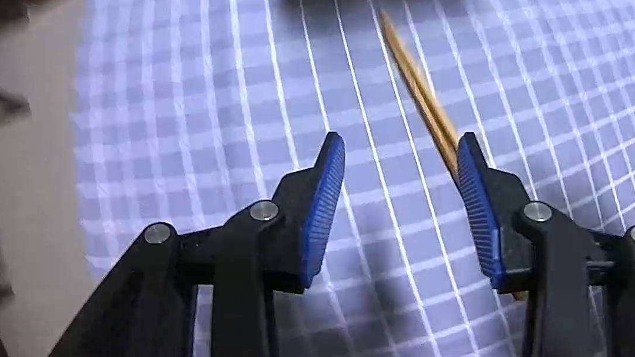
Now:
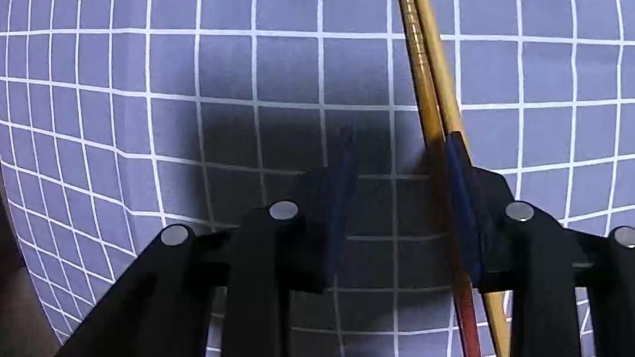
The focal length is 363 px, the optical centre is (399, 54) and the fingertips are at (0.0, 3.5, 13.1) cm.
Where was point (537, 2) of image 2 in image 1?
[467, 53]
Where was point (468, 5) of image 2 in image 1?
[430, 60]
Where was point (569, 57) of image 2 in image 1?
[494, 78]
